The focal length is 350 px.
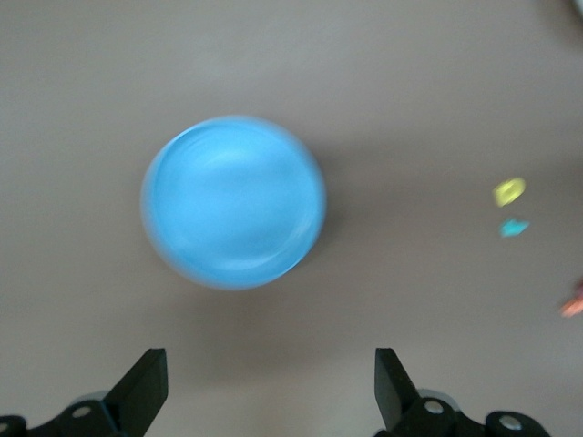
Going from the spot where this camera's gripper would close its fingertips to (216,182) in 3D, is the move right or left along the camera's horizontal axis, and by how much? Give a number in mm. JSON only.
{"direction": "left", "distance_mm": 80}

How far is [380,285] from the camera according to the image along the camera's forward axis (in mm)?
466

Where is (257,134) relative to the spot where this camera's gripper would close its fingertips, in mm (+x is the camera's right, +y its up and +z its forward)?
(-30, 159, 223)

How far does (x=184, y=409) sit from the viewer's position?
51.4 cm

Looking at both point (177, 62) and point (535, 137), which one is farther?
point (535, 137)

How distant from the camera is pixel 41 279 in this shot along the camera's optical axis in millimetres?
441

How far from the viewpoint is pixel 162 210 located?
0.40 m

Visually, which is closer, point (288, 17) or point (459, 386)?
point (288, 17)

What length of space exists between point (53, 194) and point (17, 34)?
166 mm

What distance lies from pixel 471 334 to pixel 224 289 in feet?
1.15

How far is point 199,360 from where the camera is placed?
1.603ft

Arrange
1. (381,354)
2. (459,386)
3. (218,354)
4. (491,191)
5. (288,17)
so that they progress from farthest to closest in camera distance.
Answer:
(459,386) → (218,354) → (491,191) → (288,17) → (381,354)

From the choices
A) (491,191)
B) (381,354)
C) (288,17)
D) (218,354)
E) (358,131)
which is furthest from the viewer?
(218,354)

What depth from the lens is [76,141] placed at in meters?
0.39

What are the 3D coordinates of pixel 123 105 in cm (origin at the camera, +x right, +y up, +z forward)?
(-18.6, 12.8, 38.2)

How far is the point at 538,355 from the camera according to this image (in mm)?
515

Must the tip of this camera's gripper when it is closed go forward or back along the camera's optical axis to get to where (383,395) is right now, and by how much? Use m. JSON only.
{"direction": "back", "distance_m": 0.030}

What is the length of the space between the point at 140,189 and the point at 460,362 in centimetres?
49.8

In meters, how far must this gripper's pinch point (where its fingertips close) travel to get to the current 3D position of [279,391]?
0.39

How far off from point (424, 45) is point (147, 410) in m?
0.41

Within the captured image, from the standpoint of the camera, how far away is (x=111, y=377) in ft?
1.61

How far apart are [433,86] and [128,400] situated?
405 mm

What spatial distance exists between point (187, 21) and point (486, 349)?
0.57 metres

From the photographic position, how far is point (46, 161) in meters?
0.40

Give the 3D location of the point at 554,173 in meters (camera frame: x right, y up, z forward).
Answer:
(0.319, 0.060, 0.430)

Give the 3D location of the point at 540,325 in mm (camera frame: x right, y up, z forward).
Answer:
(351, -147, 499)

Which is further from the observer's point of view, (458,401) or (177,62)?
(458,401)
